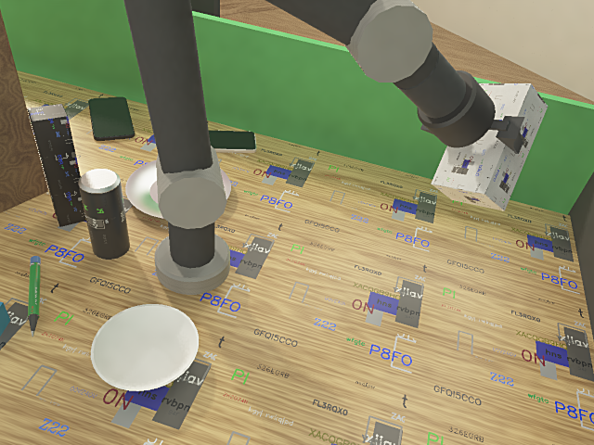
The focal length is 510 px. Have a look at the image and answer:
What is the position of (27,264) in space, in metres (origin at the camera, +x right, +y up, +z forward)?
(-0.387, -0.061, 0.735)

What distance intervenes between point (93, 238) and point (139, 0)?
1.228ft

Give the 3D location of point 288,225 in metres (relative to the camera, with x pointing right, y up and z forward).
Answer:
(-0.015, -0.006, 0.860)

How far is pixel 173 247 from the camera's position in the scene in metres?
0.703

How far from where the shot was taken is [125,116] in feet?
3.435

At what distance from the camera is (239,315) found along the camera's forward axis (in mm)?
707

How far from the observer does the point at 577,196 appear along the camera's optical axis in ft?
3.281

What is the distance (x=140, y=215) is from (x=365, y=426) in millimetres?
486

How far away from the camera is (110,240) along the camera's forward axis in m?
0.730

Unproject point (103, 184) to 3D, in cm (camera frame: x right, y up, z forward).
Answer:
(-25.8, 5.1, 68.0)

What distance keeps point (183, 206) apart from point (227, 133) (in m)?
0.450

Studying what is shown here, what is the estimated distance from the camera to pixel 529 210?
3.179 feet

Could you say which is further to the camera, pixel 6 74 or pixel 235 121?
pixel 235 121

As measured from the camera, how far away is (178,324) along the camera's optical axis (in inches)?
26.26

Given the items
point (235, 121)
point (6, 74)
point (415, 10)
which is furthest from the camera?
point (235, 121)

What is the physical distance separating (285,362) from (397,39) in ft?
1.355

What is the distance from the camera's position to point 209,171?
62.0 centimetres

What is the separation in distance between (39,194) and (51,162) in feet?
0.497

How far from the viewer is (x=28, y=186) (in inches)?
32.46

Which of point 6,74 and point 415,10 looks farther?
point 6,74

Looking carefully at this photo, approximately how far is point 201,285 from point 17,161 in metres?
0.356

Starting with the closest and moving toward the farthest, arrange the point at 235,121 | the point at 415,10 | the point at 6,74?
the point at 415,10 → the point at 6,74 → the point at 235,121
